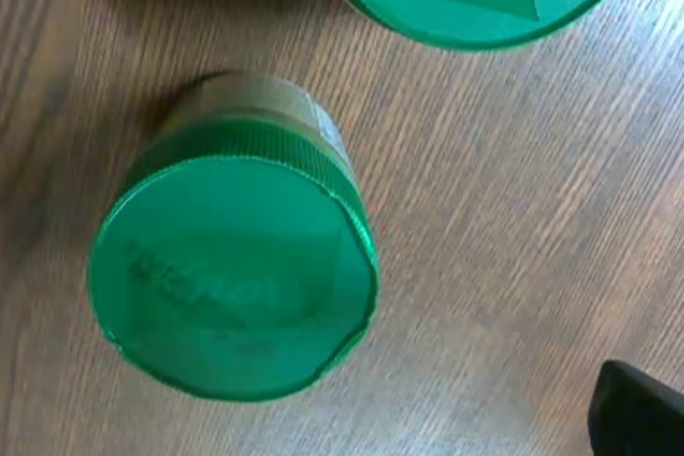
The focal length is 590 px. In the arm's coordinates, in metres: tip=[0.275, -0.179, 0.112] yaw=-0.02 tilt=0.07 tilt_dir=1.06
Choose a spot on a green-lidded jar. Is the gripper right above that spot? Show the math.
Green-lidded jar: pixel (233, 273)
Where the gripper would land: (288, 271)
Gap right in the image ≈ -0.012 m
Gap up in the image ≈ -0.001 m
Image right, in the arm's axes = (cos(yaw), sin(yaw)) = (cos(-0.02), sin(-0.02)) = (1.000, -0.020)
Image up, in the arm's axes = (-sin(yaw), cos(yaw)) = (0.020, 1.000)
Move = gap right · image right + gap up · image up = -0.012 · (1.000, -0.020) + (-0.001) · (0.020, 1.000) = (-0.012, -0.001) m
Goal = tip + move = (0.275, -0.179) + (-0.012, -0.001) = (0.263, -0.180) m
Length of the move = √((-0.012)² + (-0.001)²) = 0.012 m
Lined up (within 0.02 m)? 0.012 < 0.02, so yes
